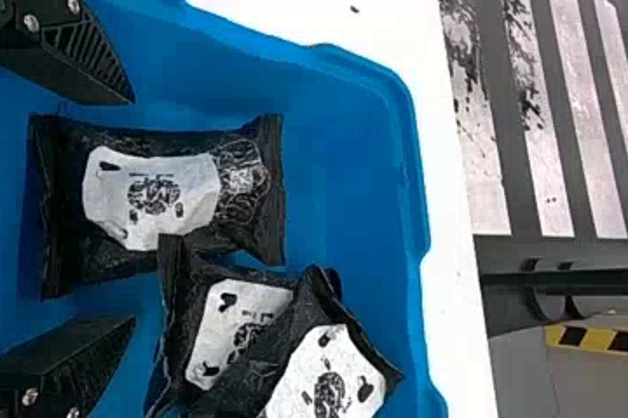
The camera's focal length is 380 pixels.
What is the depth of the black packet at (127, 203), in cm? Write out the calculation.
Real size ≈ 12.3 cm
Opposite edges: (41, 206), (283, 200)
Size in the image = √((283 − 41)² + (206 − 200)²) = 242 px
Distance = focal length × real size / size in the image = 380 × 12.3 / 242 = 19.3 cm
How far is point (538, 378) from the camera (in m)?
1.736
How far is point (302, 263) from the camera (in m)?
0.270
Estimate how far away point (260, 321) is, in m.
0.195
